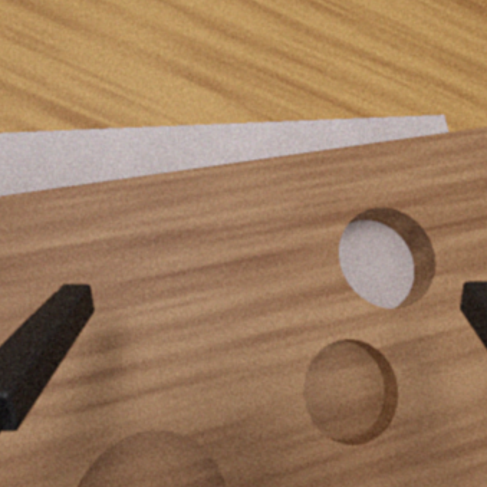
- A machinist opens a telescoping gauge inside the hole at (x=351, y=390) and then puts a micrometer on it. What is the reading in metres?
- 0.03 m
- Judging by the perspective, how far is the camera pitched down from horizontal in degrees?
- 75°
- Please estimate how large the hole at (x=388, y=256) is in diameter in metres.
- 0.04 m
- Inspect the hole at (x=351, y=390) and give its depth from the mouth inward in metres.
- 0.01 m
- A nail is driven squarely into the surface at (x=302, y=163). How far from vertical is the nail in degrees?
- 0°
